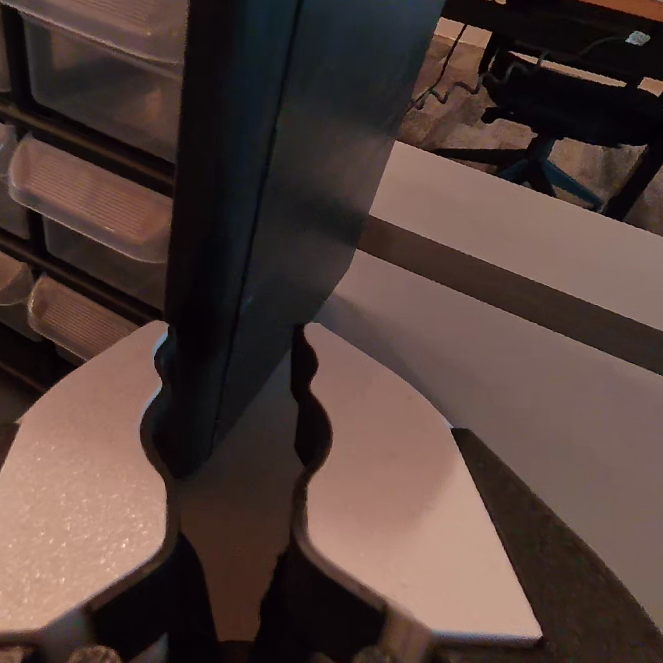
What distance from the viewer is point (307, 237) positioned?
6.96 inches

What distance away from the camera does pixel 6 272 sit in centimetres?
16.7

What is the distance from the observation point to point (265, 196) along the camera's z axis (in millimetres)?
125

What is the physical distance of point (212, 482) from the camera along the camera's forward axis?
19.9cm

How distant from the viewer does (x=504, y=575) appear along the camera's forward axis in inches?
2.88

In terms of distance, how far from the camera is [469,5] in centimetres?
148.2

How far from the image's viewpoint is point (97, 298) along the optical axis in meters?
0.162

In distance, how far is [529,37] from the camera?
1474 millimetres

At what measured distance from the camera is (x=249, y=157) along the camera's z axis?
0.113m
